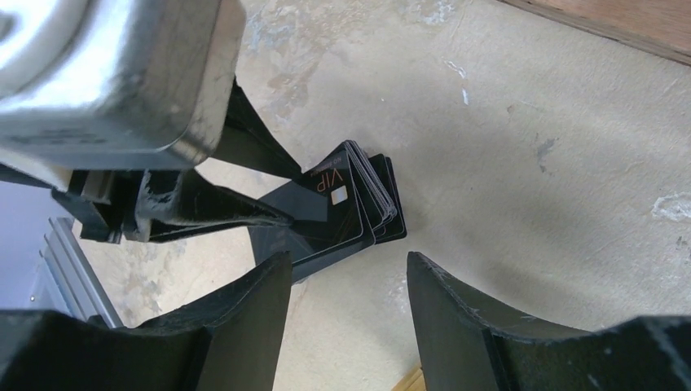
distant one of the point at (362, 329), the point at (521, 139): The point at (362, 329).
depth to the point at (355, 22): 25.0 cm.
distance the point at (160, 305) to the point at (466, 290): 36.4 cm.
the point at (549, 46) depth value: 18.2 cm.
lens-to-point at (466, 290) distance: 10.1 cm.
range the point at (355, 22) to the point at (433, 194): 13.7 cm.
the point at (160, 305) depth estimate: 36.7 cm.
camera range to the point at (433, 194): 21.3 cm.
